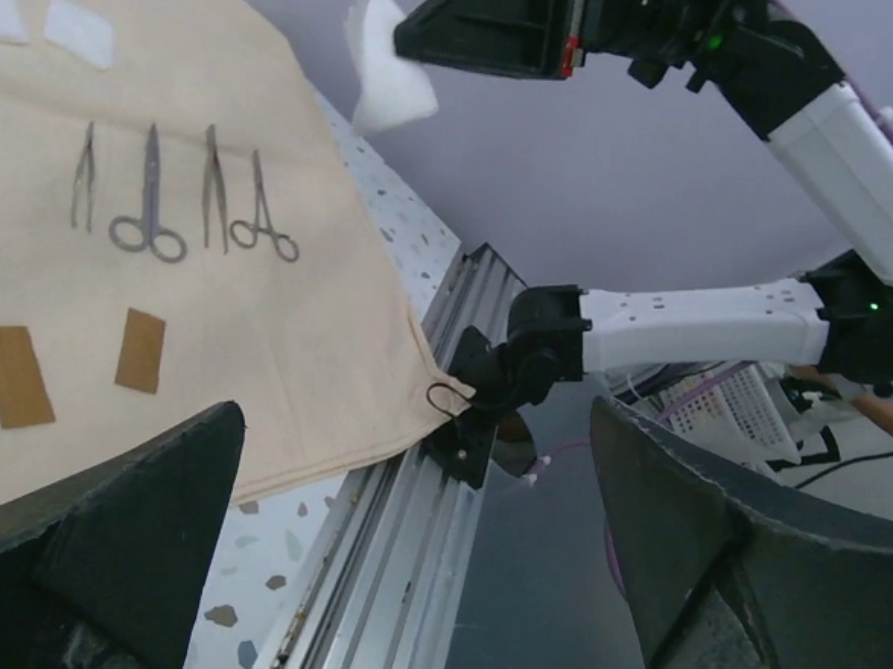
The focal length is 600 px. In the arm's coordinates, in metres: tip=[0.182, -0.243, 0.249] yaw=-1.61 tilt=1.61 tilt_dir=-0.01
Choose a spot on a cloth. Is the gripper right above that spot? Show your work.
Cloth: pixel (312, 341)
Going straight down, the gripper lands at: (70, 629)
Offset right in the image: about 0.094 m
Offset up in the image: about 0.238 m
Image right, in the arm's axes = (cos(yaw), sin(yaw)) = (cos(-1.61), sin(-1.61)) = (-0.039, -0.999)
Image up, in the arm's axes = (-sin(yaw), cos(yaw)) = (0.999, -0.039)
Move = offset right * image right + offset up * image up = 0.094 * (-0.039, -0.999) + 0.238 * (0.999, -0.039) = (0.234, -0.103) m
New position = tip + move = (0.182, -0.243) + (0.234, -0.103) = (0.416, -0.346) m
Length of the move = sqrt(0.234^2 + (-0.103)^2) = 0.256 m
Lined up (within 0.02 m)? 0.256 >= 0.02, so no
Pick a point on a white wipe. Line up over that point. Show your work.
White wipe: pixel (397, 98)
Going straight down, the gripper lands at: (70, 629)
Offset right in the image: about -0.005 m (as if seen from straight overhead; perspective puts the point's pixel right of the landing spot)
Offset up in the image: about 0.185 m
Image right, in the arm's axes = (cos(yaw), sin(yaw)) = (cos(-1.61), sin(-1.61)) = (-0.039, -0.999)
Image up, in the arm's axes = (-sin(yaw), cos(yaw)) = (0.999, -0.039)
Move = offset right * image right + offset up * image up = -0.005 * (-0.039, -0.999) + 0.185 * (0.999, -0.039) = (0.185, -0.002) m
New position = tip + move = (0.182, -0.243) + (0.185, -0.002) = (0.367, -0.245) m
Length of the move = sqrt(0.185^2 + (-0.002)^2) = 0.185 m
Lined up already (within 0.02 m)? 0.185 >= 0.02, so no
